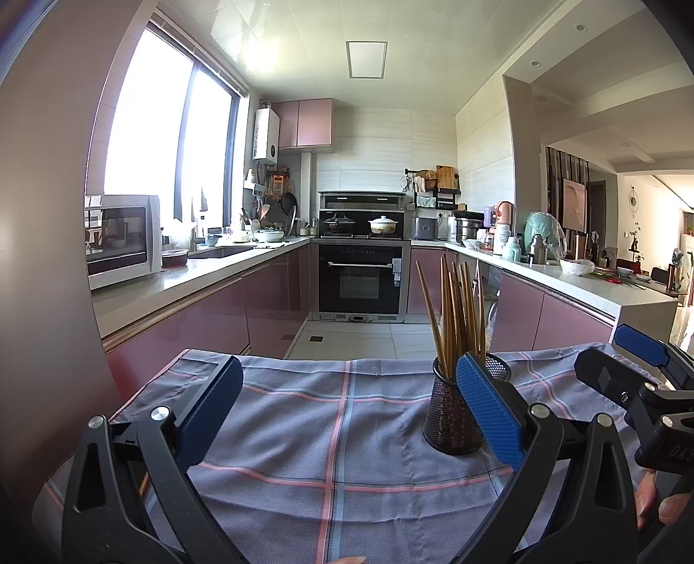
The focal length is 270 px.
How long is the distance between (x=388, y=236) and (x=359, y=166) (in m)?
0.91

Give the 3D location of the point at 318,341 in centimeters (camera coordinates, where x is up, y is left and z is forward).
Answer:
(-49.5, 25.2, 212.7)

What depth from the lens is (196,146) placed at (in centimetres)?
152.9

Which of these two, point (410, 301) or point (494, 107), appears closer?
point (494, 107)

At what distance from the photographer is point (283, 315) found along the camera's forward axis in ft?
5.48

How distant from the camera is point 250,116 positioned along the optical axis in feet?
6.82

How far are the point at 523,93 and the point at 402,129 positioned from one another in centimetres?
154.1

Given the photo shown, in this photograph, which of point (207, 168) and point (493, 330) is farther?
point (207, 168)

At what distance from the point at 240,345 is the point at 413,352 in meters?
1.41

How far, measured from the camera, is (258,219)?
7.750 ft

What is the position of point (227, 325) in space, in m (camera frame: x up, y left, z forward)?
(-0.156, 0.425, 0.853)

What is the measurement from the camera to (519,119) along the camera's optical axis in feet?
4.89

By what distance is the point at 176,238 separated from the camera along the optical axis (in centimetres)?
124.0

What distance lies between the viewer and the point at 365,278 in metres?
2.53

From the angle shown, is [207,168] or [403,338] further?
[403,338]

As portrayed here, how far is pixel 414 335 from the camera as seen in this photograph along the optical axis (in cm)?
226.8

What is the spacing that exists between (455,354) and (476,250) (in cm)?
165.3

